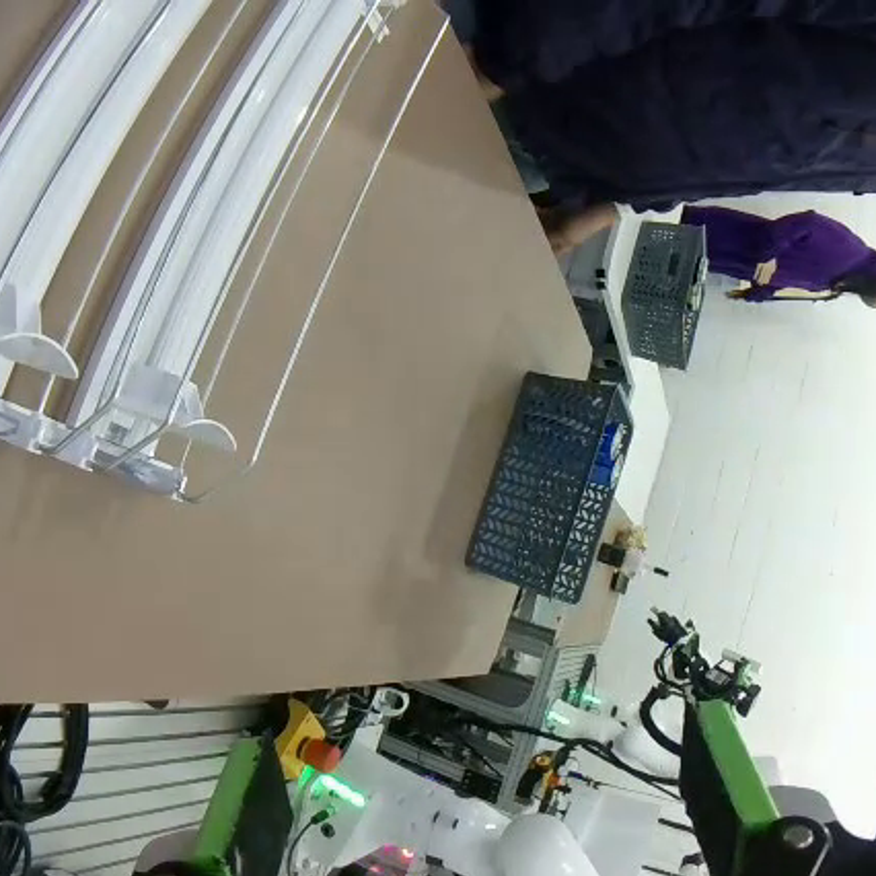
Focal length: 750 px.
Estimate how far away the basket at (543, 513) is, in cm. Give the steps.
Real size ≈ 26.6 cm
Edge pixels: (520, 585), (587, 384)
Size in the image = sqrt((587 - 520)^2 + (585 - 384)^2) = 212 px
Distance = focal length * real size / size in the image = 750 * 26.6 / 212 = 94.1 cm
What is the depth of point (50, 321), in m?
0.324
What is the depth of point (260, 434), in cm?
51.3
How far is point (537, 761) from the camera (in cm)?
271.3
